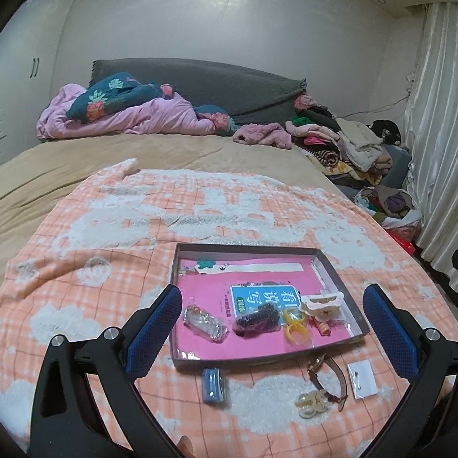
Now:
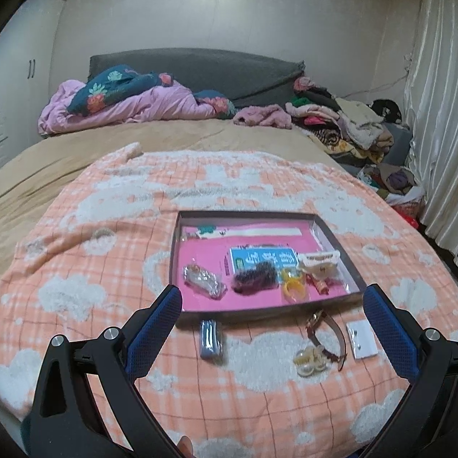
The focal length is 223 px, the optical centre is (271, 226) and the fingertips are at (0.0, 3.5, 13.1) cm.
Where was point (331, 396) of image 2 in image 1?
[332, 435]
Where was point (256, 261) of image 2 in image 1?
[257, 301]
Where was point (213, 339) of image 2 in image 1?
[216, 386]
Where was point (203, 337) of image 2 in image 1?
[206, 383]
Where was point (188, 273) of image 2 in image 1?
[188, 315]
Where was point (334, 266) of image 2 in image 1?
[337, 308]
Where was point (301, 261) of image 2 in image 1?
[304, 304]
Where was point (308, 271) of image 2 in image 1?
[311, 314]
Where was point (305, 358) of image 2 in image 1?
[308, 402]
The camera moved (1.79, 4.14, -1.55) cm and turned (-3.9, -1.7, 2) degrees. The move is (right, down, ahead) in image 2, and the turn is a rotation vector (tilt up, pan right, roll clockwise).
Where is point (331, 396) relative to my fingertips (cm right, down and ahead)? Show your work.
Same point in image 1: (332, 435)
Lens distortion: too large to triangulate
Depth by eye: about 21.8 cm
Right of the camera: about 7.8 cm
Down from the camera: about 22.1 cm
From the fingertips = (right, down, depth) - fingertips = (7.8, 22.1, 21.8) - (0.0, 3.5, 13.1) = (7.8, 18.6, 8.7) cm
Between the fingers? no
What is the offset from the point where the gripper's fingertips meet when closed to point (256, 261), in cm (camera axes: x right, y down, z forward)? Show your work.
Same point in image 1: (257, 301)
Lens distortion: too large to triangulate
Depth by eye: about 38.4 cm
Right of the camera = (x - centre x) * depth / focal length = (256 - 271) * 38.4 / 223 = -2.6 cm
Down from the camera = (y - centre y) * depth / focal length = (261 - 226) * 38.4 / 223 = 6.0 cm
From the fingertips = (right, down, depth) - fingertips = (-2.6, 6.0, 38.4) - (0.0, 3.5, 13.1) = (-2.6, 2.5, 25.3) cm
Between the fingers? no
